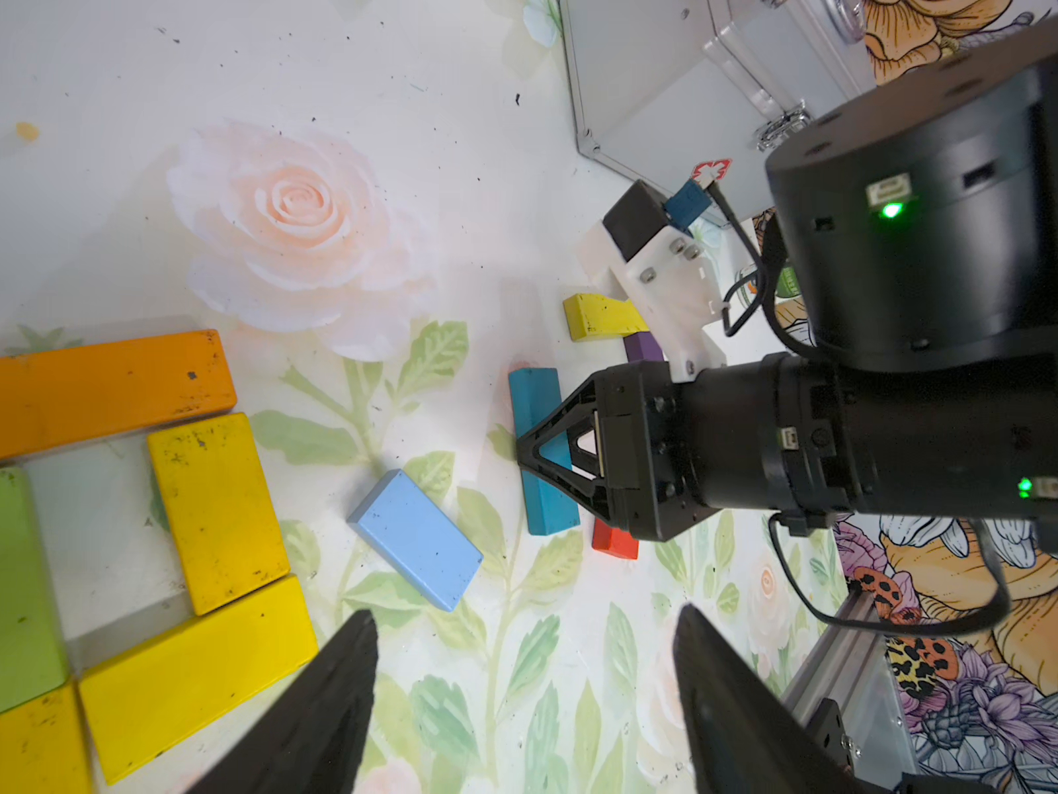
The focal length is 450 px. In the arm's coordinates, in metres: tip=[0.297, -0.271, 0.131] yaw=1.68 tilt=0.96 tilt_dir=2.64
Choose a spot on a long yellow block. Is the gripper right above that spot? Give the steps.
Long yellow block: at (176, 682)
Going straight down, the gripper lands at: (345, 576)
Error right in the picture: about -0.054 m
Error up in the picture: about -0.024 m
Picture right, in the arm's axes = (cos(yaw), sin(yaw)) = (cos(1.68), sin(1.68)) = (-0.109, 0.994)
Picture up, in the arm's axes = (-sin(yaw), cos(yaw)) = (-0.994, -0.109)
Move = error right * picture right + error up * picture up = -0.054 * (-0.109, 0.994) + (-0.024) * (-0.994, -0.109) = (0.030, -0.051) m
Goal = tip + move = (0.297, -0.271) + (0.030, -0.051) = (0.327, -0.322) m
Distance to move = sqrt(0.030^2 + (-0.051)^2) = 0.059 m
Lined up (within 0.02 m)? 0.059 >= 0.02, so no
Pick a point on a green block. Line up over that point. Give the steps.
Green block: at (9, 657)
Going straight down, the gripper lands at: (345, 576)
Error right in the picture: about -0.092 m
Error up in the picture: about -0.011 m
Picture right, in the arm's axes = (cos(yaw), sin(yaw)) = (cos(1.68), sin(1.68)) = (-0.109, 0.994)
Picture up, in the arm's axes = (-sin(yaw), cos(yaw)) = (-0.994, -0.109)
Move = error right * picture right + error up * picture up = -0.092 * (-0.109, 0.994) + (-0.011) * (-0.994, -0.109) = (0.021, -0.090) m
Goal = tip + move = (0.297, -0.271) + (0.021, -0.090) = (0.318, -0.361) m
Distance to move = sqrt(0.021^2 + (-0.090)^2) = 0.092 m
Already lined up (within 0.02 m)? 0.092 >= 0.02, so no
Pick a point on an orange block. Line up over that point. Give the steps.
Orange block: at (49, 398)
Going straight down, the gripper lands at: (345, 576)
Error right in the picture: about -0.097 m
Error up in the picture: about 0.056 m
Picture right, in the arm's axes = (cos(yaw), sin(yaw)) = (cos(1.68), sin(1.68)) = (-0.109, 0.994)
Picture up, in the arm's axes = (-sin(yaw), cos(yaw)) = (-0.994, -0.109)
Move = error right * picture right + error up * picture up = -0.097 * (-0.109, 0.994) + 0.056 * (-0.994, -0.109) = (-0.045, -0.103) m
Goal = tip + move = (0.297, -0.271) + (-0.045, -0.103) = (0.252, -0.374) m
Distance to move = sqrt((-0.045)^2 + (-0.103)^2) = 0.112 m
Already lined up (within 0.02 m)? 0.112 >= 0.02, so no
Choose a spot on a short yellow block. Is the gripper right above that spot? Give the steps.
Short yellow block: at (18, 753)
Going straight down, the gripper lands at: (345, 576)
Error right in the picture: about -0.086 m
Error up in the picture: about -0.034 m
Picture right, in the arm's axes = (cos(yaw), sin(yaw)) = (cos(1.68), sin(1.68)) = (-0.109, 0.994)
Picture up, in the arm's axes = (-sin(yaw), cos(yaw)) = (-0.994, -0.109)
Move = error right * picture right + error up * picture up = -0.086 * (-0.109, 0.994) + (-0.034) * (-0.994, -0.109) = (0.043, -0.082) m
Goal = tip + move = (0.297, -0.271) + (0.043, -0.082) = (0.340, -0.353) m
Distance to move = sqrt(0.043^2 + (-0.082)^2) = 0.093 m
Lined up (within 0.02 m)? 0.093 >= 0.02, so no
